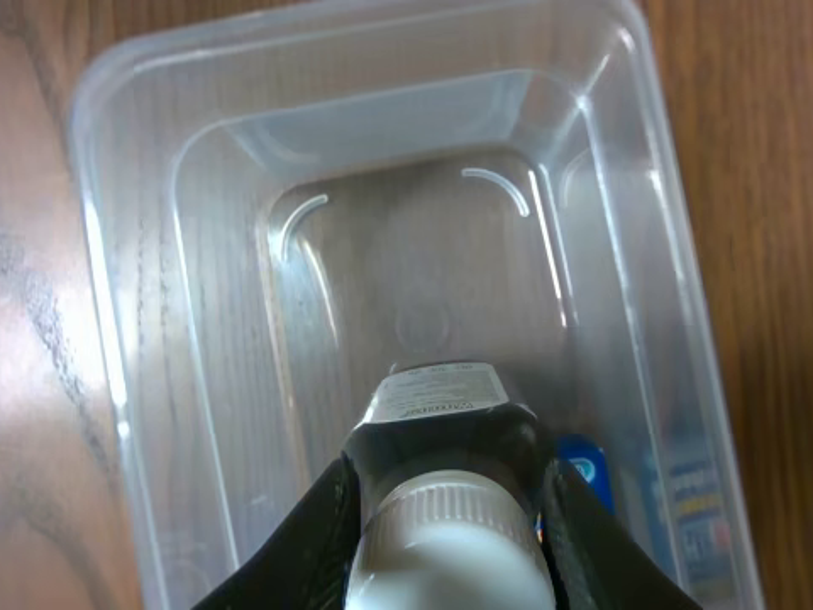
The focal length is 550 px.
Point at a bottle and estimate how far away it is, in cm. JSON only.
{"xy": [449, 446], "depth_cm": 9.4}
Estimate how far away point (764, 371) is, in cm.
22.3
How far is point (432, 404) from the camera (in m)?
0.107
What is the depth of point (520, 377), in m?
0.221
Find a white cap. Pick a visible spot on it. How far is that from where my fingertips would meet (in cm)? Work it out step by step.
Where the fingertips would meet: pixel (452, 504), depth ≈ 9.5 cm
White cap: pixel (449, 553), depth ≈ 7.2 cm
Forward = object depth - fingertip depth = 7.2 - 9.5 = -2.3 cm
Right of the fingertips ≈ 0.0 cm
Down from the fingertips ≈ -0.2 cm
Total distance = √(forward² + right² + down²) = √((-2.3)² + 0.0² + (-0.2)²) = 2.3 cm
